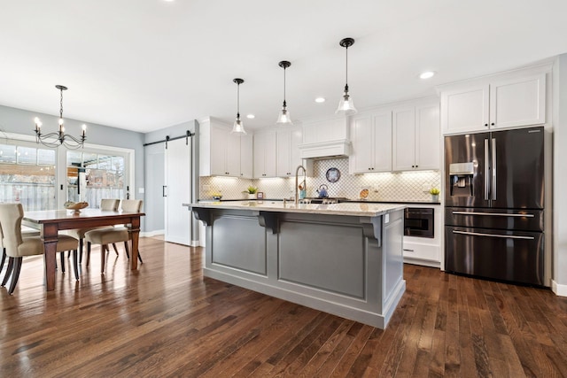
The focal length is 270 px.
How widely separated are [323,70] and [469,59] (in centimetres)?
157

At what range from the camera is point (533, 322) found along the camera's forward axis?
2.20 metres

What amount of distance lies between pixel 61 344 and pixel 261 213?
1.76 metres

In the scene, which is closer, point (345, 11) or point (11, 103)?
point (345, 11)

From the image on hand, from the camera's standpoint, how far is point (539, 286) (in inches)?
118

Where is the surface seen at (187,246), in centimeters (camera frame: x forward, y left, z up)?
(524, 189, -113)

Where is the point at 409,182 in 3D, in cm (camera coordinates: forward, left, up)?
(443, -210, 10)

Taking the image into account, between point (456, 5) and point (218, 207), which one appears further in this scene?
point (218, 207)

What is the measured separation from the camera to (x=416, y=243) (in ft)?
12.9

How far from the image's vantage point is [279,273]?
107 inches

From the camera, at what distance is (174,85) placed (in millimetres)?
3611

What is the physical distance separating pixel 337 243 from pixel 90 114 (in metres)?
5.11

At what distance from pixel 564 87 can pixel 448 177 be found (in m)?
1.40

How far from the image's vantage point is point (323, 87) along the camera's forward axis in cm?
370

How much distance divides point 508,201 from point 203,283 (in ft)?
12.2

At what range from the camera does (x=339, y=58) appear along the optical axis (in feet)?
9.45

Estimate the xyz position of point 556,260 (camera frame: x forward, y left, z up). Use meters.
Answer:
(2.84, -2.91, -0.76)

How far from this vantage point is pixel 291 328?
2115 mm

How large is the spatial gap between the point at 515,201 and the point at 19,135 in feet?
24.2

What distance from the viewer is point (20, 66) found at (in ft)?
9.96

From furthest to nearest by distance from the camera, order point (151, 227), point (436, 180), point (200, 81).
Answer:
point (151, 227) → point (436, 180) → point (200, 81)

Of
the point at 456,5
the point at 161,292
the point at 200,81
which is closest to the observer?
the point at 456,5

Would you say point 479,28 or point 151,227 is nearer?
point 479,28
